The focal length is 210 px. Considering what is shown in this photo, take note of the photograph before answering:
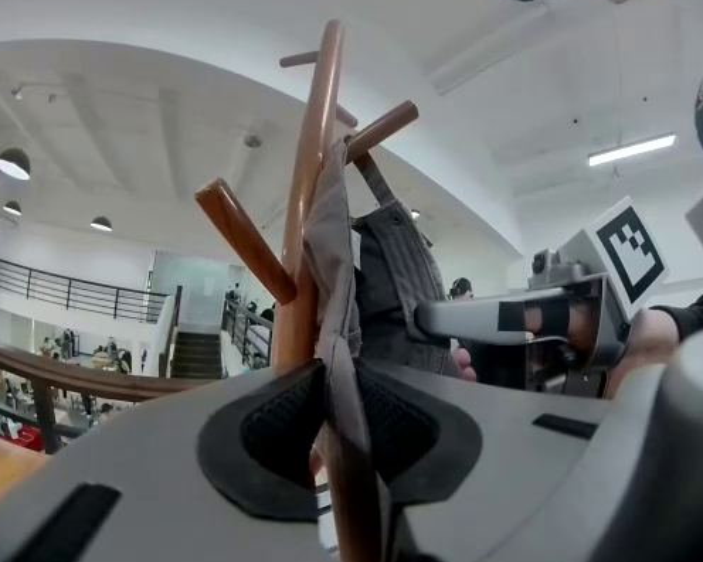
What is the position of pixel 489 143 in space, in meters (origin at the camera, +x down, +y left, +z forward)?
(-1.779, -1.891, 2.252)

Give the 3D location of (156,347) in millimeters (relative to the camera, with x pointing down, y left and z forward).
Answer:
(1251, 3298, 2825)

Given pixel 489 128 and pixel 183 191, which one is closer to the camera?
pixel 489 128

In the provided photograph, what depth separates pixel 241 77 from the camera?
557 millimetres

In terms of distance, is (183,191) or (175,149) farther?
(183,191)

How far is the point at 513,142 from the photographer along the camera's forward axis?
6.946 ft

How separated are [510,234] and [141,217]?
25.138 feet

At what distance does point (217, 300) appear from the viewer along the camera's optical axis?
19.853 feet

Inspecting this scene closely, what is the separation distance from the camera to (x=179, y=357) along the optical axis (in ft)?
13.143

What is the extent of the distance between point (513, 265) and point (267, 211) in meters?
5.381

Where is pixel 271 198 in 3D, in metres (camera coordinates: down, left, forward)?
(-1.784, 1.750, 4.250)

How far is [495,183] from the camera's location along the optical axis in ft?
7.758

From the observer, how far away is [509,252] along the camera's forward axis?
282.9cm

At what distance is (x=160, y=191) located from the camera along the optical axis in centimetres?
362.3

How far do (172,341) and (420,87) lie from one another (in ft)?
21.234

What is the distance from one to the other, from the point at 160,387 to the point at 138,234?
6080mm

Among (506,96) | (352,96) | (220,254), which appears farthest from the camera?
(220,254)

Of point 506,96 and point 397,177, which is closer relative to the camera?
point 397,177

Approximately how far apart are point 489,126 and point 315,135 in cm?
308.4

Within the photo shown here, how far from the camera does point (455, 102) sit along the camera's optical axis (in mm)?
1745

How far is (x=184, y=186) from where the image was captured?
139.82 inches

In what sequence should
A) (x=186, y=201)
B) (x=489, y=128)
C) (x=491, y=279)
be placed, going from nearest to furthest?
1. (x=489, y=128)
2. (x=491, y=279)
3. (x=186, y=201)

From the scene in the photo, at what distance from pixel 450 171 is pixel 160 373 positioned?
5111 millimetres
